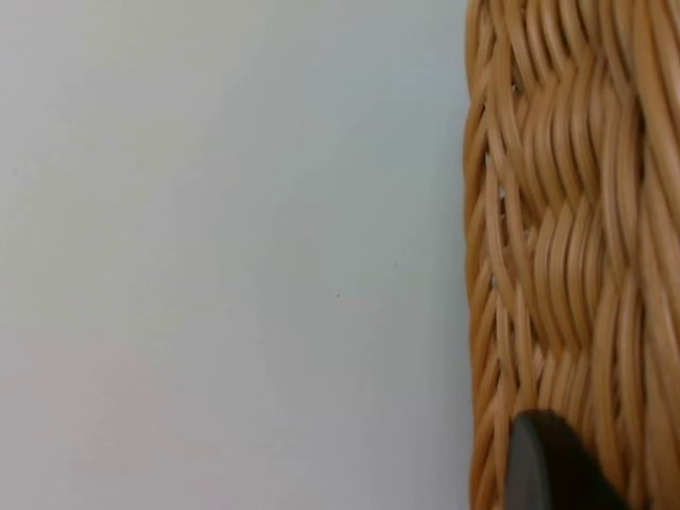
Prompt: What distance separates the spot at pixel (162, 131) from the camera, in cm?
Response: 24.8 centimeters

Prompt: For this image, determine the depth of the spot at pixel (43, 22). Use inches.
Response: 9.1 inches

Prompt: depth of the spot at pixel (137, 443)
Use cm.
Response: 23.4 centimeters

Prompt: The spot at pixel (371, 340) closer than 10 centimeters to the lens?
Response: No

